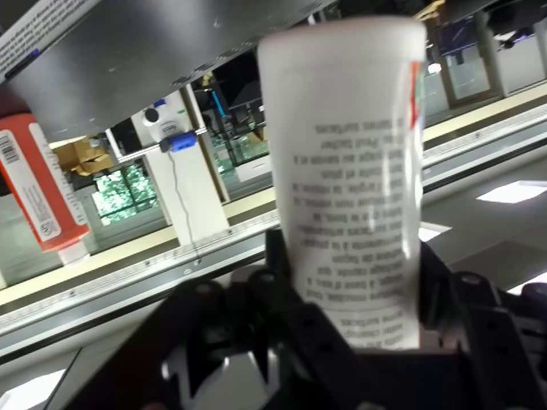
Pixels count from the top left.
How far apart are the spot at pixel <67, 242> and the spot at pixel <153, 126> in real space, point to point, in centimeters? 336.3 cm
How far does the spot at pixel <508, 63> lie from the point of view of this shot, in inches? 201.3 in
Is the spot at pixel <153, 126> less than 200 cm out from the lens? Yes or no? no
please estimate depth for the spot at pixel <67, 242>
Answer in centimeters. 43.0 cm
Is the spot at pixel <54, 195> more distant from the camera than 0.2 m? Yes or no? yes
